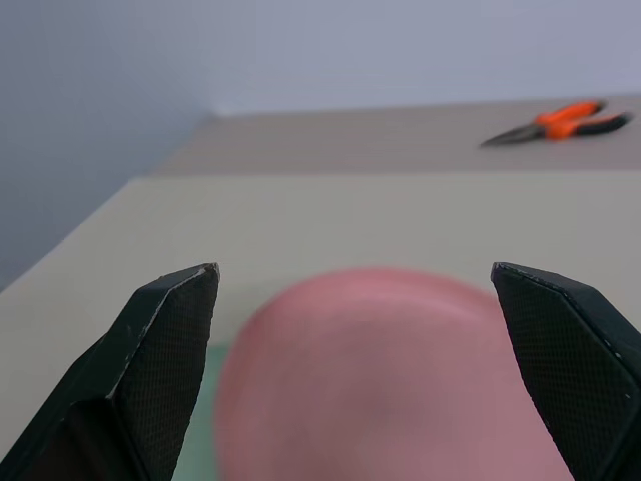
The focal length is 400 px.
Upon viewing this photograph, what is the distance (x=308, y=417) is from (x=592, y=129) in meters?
0.419

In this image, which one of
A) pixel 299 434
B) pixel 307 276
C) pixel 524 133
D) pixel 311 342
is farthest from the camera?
pixel 524 133

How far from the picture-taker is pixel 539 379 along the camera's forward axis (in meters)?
0.081

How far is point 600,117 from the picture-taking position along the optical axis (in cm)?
43.2

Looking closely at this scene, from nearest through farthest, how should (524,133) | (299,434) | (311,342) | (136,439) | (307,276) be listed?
(136,439) < (299,434) < (311,342) < (307,276) < (524,133)

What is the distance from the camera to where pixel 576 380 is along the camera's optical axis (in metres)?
0.069

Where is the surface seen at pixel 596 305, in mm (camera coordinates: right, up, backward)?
(49, -11, -70)

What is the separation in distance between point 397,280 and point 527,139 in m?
0.272

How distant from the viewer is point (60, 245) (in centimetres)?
37.7

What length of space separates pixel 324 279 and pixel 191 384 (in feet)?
0.584

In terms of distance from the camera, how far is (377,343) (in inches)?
9.11

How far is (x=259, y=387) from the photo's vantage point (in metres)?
0.205

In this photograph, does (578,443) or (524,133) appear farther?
(524,133)

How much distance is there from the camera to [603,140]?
0.401 m

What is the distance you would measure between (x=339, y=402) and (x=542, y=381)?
0.138m

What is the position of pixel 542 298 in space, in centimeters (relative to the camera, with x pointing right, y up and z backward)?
(4.5, -1.1, -7.9)

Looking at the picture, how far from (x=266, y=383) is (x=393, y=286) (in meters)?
0.103

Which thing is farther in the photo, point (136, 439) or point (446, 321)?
point (446, 321)

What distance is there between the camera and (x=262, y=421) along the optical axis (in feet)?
0.627

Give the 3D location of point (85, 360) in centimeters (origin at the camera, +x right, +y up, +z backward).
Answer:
(-3.7, -1.8, -6.1)

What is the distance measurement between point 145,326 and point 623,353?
7.6 centimetres

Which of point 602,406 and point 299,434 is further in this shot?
point 299,434

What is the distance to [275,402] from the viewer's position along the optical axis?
0.200 metres
